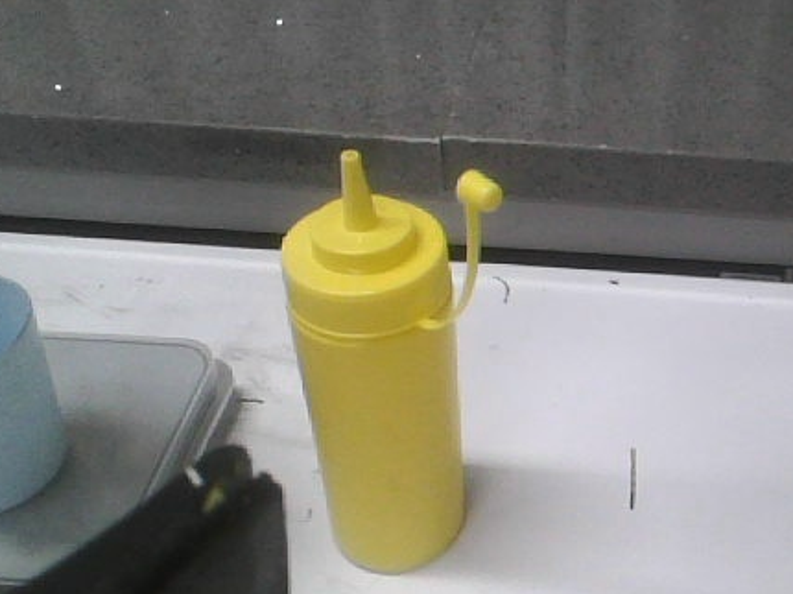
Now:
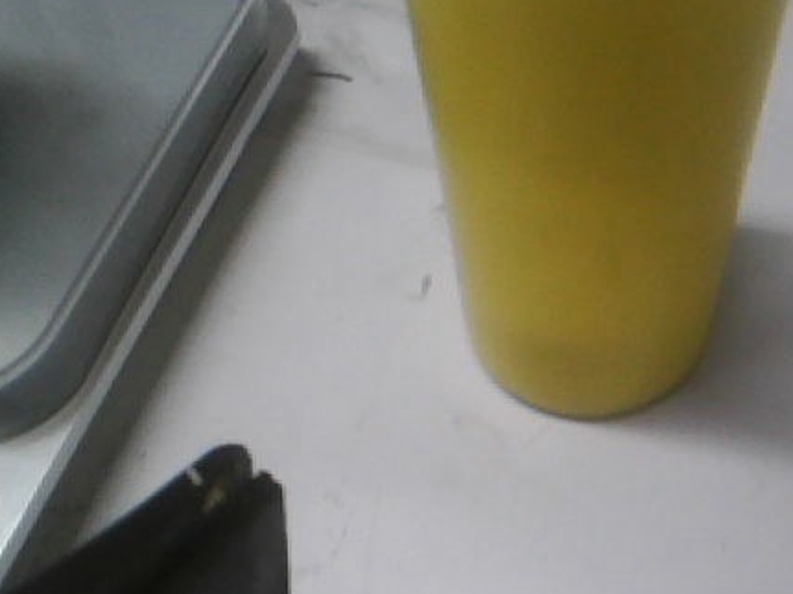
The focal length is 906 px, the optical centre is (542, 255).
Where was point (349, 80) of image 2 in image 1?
[262, 402]
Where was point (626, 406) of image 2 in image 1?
[417, 564]
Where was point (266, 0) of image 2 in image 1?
[216, 364]
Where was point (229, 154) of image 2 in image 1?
[198, 451]
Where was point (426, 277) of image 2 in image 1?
[310, 509]
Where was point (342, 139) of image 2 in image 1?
[258, 437]
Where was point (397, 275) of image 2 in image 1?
[293, 510]
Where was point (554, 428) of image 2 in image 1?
[380, 581]
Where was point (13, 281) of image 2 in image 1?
[95, 526]
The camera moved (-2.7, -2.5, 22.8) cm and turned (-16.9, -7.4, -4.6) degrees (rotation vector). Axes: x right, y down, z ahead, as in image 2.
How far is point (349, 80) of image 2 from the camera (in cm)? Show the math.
Same point in image 1: (262, 402)
Lens distortion: small
Corrected for the turn = (262, 402) rotated by (16.9, 7.4, 4.6) degrees = (387, 115)
Shift in x = 387 − 349 = 38 px
Pixels from centre = 387 − 542 = -155 px
Depth = (focal length × move right − pixels from centre × move ahead) ÷ shift = (906 × (-2.7) − (-155) × 22.8) ÷ 38 = (-2446.2 − (-3534)) ÷ 38 = 1087.8 ÷ 38 = 28.6 cm
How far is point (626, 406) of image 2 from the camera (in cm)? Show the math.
Same point in image 1: (417, 564)
Lens distortion: small
Corrected for the turn = (417, 564) rotated by (16.9, 7.4, 4.6) degrees = (526, 278)
Shift in y = 278 − 406 = -128 px
Pixels from centre = 278 − 255 = 23 px
Depth = (focal length × move down − pixels from centre × move ahead) ÷ shift = (906 × (-2.5) − 23 × 22.8) ÷ (-128) = (-2265 − 524.4) ÷ (-128) = -2789.4 ÷ (-128) = 21.8 cm
